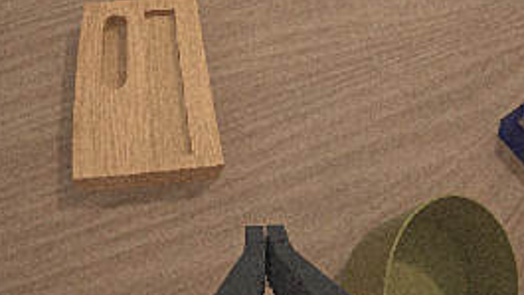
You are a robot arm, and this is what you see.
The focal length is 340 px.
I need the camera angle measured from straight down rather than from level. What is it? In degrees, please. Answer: 28
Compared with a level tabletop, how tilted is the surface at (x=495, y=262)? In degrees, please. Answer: 89
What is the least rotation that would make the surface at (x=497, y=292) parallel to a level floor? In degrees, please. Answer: 89
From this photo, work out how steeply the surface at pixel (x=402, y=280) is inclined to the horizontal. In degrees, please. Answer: 0
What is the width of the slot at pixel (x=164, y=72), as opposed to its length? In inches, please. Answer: 1.0
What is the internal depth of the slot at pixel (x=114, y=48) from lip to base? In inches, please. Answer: 0.5
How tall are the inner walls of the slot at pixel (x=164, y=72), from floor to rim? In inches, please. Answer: 0.3
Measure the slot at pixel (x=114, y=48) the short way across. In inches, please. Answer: 0.7
